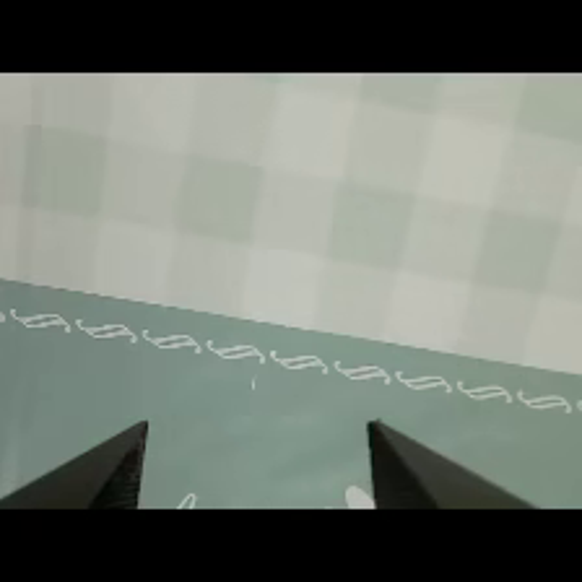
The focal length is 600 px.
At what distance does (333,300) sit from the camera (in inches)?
12.94

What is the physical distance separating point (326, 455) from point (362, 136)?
0.182 meters

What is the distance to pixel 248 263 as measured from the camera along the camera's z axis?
12.67 inches

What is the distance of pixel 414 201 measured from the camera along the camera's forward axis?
316mm

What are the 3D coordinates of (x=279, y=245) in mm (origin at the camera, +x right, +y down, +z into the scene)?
(14, -42, 320)

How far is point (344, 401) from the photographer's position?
0.345 m

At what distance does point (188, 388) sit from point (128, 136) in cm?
14.0

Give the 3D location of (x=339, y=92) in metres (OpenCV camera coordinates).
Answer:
(0.044, -0.117, 0.302)

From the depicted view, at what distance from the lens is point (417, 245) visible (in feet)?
1.056

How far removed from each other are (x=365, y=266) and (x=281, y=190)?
61 mm

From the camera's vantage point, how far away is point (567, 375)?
1.133 feet

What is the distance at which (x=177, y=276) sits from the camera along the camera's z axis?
32.2cm

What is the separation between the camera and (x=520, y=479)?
0.362 m

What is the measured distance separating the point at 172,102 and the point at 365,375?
180 millimetres

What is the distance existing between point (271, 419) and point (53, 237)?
15.8 centimetres

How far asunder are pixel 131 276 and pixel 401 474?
20.1 cm

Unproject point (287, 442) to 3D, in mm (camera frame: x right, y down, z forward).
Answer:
(20, 71, 350)

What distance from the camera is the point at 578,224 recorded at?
0.324m
